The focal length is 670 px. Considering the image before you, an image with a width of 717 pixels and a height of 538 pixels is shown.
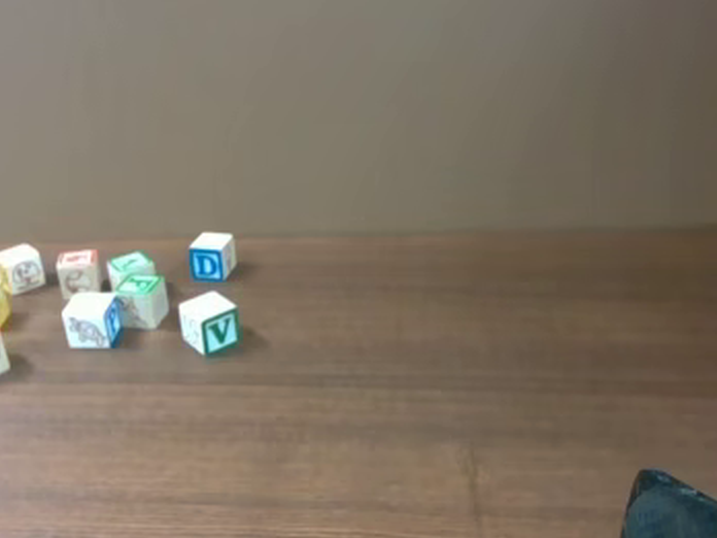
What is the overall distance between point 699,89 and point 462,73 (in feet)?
0.650

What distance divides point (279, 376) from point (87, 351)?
0.141m

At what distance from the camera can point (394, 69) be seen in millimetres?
564

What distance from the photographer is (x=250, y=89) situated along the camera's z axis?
568 millimetres

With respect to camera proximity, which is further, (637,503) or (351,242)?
(351,242)

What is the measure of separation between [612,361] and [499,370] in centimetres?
7.4

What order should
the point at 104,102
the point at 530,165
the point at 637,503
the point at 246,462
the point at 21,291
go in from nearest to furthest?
the point at 637,503 → the point at 246,462 → the point at 21,291 → the point at 104,102 → the point at 530,165

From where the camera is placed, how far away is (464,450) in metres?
0.372

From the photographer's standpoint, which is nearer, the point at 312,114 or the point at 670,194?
the point at 312,114

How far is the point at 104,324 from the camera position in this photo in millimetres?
453

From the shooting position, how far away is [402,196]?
0.618 m

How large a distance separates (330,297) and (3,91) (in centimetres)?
34.3

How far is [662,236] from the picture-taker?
2.028 feet

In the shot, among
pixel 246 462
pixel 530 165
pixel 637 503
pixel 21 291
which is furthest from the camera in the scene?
pixel 530 165

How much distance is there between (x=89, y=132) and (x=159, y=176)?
72 mm

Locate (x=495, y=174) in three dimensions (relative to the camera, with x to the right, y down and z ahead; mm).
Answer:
(121, -85, 610)

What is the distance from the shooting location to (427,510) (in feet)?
1.098

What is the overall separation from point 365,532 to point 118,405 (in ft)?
0.585

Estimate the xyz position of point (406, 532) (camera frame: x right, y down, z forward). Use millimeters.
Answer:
(22, 125, 321)

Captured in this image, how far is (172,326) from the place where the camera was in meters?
0.486

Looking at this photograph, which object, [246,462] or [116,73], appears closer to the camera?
[246,462]

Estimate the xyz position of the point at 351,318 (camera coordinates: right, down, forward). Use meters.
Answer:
(-0.006, 0.036, 0.495)

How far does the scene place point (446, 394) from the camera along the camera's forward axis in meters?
0.415
